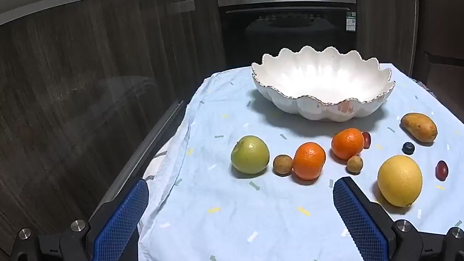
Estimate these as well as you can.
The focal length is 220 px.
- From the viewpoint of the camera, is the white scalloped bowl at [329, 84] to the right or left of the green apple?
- right
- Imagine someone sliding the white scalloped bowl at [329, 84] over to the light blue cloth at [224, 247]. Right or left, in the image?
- left
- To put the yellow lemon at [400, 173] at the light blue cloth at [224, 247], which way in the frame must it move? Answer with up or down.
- down
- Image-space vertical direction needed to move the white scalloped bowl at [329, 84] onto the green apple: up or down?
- down
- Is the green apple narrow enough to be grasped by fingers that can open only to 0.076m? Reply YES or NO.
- YES
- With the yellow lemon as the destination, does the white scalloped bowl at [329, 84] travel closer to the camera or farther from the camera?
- closer
